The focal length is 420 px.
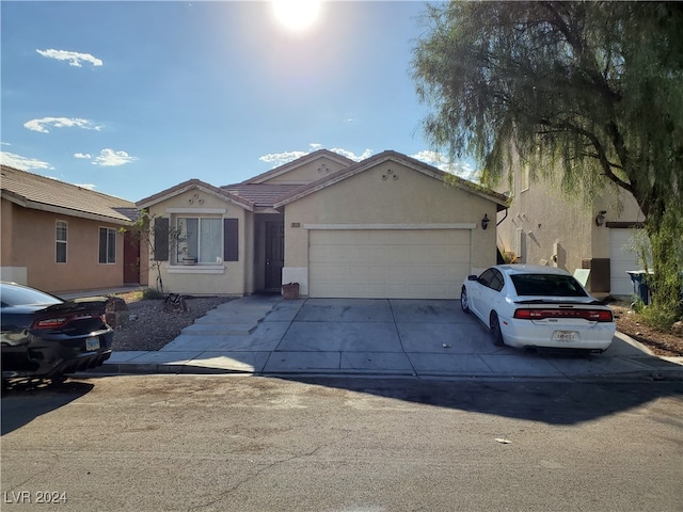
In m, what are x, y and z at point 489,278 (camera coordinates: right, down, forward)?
(3.35, 0.52, 9.64)

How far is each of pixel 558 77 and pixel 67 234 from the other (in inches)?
644

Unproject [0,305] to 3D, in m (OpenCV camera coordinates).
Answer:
(-4.45, 0.65, 5.54)

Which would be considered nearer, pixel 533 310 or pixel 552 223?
pixel 533 310

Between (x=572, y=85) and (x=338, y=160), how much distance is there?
466 inches

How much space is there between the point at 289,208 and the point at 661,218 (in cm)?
940

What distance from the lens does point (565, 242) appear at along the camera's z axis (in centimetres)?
1527

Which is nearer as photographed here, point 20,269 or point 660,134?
point 660,134

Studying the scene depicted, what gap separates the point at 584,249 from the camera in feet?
45.5

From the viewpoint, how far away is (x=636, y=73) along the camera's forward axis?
769 cm

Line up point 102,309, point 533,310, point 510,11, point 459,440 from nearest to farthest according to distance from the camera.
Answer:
point 459,440, point 102,309, point 533,310, point 510,11

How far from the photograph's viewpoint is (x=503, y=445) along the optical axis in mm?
4316

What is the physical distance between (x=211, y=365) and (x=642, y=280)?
10.6 metres

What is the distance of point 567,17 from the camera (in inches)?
363

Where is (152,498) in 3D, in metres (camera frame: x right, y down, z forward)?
(-1.45, 1.85, 3.24)

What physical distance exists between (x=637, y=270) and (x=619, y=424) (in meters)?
10.3

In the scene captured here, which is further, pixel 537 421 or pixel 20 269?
pixel 20 269

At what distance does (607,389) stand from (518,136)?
576cm

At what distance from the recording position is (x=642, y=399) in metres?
5.95

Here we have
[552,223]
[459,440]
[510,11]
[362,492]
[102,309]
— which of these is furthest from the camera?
[552,223]

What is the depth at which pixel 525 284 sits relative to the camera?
27.6 ft

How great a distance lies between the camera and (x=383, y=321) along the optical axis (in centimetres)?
1032

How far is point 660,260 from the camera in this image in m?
9.51
